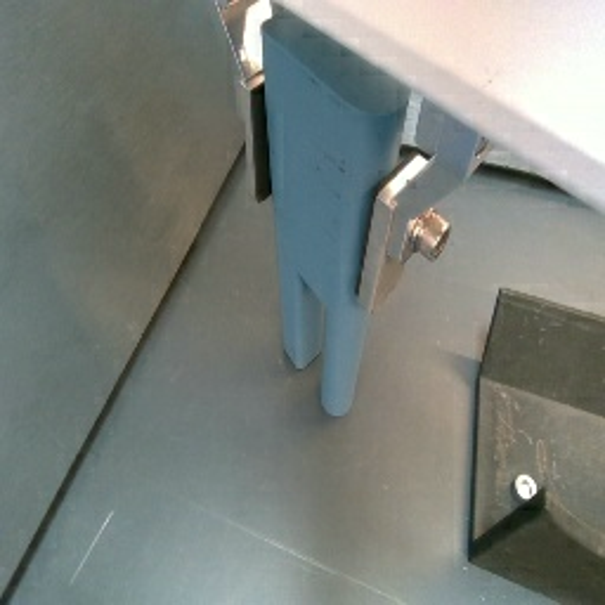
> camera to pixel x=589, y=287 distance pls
25.1 cm
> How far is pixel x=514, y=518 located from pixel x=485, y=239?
17.5 cm
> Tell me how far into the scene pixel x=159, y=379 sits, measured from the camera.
23.4 cm
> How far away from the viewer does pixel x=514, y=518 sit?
14.1 cm
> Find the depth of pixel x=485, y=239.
27.4 cm
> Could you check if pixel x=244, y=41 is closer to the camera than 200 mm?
Yes
